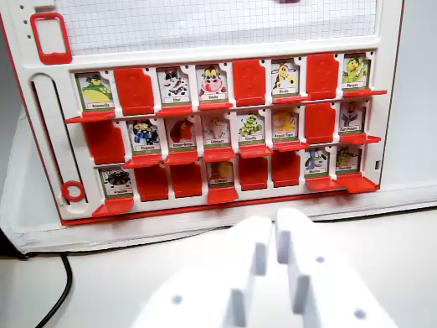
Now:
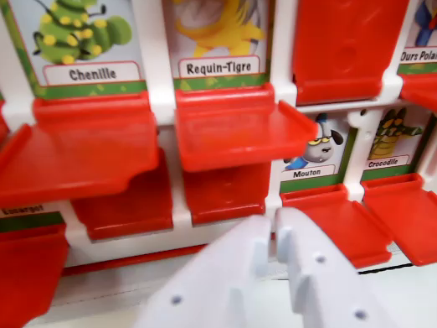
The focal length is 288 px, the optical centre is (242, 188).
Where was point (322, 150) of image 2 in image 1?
[319, 162]
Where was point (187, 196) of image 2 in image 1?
[272, 175]
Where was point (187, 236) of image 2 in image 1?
[271, 192]
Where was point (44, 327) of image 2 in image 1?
[215, 232]
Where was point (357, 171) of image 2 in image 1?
[333, 169]
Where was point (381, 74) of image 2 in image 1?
[331, 134]
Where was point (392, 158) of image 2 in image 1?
[348, 166]
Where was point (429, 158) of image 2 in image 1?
[362, 165]
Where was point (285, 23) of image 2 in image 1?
[301, 123]
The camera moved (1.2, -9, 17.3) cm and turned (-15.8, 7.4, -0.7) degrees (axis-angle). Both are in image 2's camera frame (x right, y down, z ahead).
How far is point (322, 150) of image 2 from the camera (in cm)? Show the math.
Same point in image 1: (319, 162)
Lens distortion: small
Corrected for the turn = (319, 162) rotated by (15.8, -7.4, 0.7) degrees = (285, 80)
Shift in y = 80 − 150 = -70 px
Pixels from centre = 80 − 188 = -108 px
Depth = (focal length × move down − pixels from centre × move ahead) / shift = (288 × (-9) − (-108) × 17.3) / (-70) = (-2592 − (-1868.4)) / (-70) = -723.6 / (-70) = 10.3 cm
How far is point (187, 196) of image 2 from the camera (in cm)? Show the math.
Same point in image 1: (272, 175)
Lens distortion: small
Corrected for the turn = (272, 175) rotated by (15.8, -7.4, 0.7) degrees = (236, 93)
Shift in y = 93 − 196 = -103 px
Pixels from centre = 93 − 188 = -95 px
Depth = (focal length × move down − pixels from centre × move ahead) / shift = (288 × (-9) − (-95) × 17.3) / (-103) = (-2592 − (-1643.5)) / (-103) = -948.5 / (-103) = 9.2 cm
